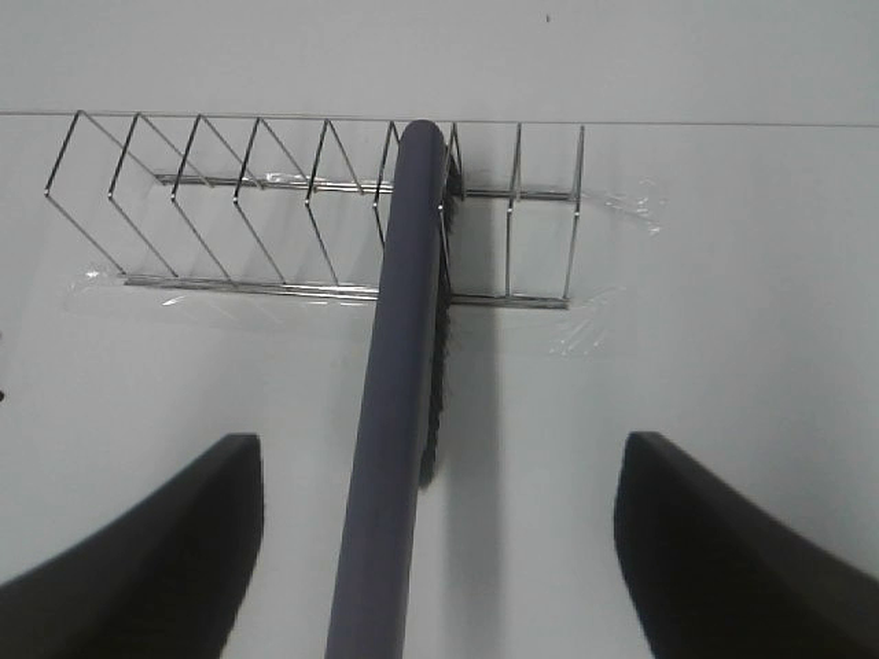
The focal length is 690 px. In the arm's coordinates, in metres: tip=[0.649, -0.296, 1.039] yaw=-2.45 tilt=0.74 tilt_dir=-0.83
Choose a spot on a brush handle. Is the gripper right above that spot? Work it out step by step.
Brush handle: at (398, 411)
Where the gripper would land: (448, 551)
Offset right in the image ≈ -0.021 m
Offset up in the image ≈ 0.054 m
Image right, in the arm's axes = (cos(yaw), sin(yaw)) = (cos(-2.45), sin(-2.45)) = (-0.770, -0.638)
Image up, in the arm's axes = (-sin(yaw), cos(yaw)) = (0.638, -0.770)
Move = offset right × image right + offset up × image up = -0.021 × (-0.770, -0.638) + 0.054 × (0.638, -0.770) = (0.051, -0.028) m
Target = tip + move = (0.649, -0.296) + (0.051, -0.028) = (0.700, -0.324) m
Length of the move = √(0.051² + (-0.028)²) = 0.058 m
Lined up (within 0.02 m)? 0.058 ≥ 0.02, so no
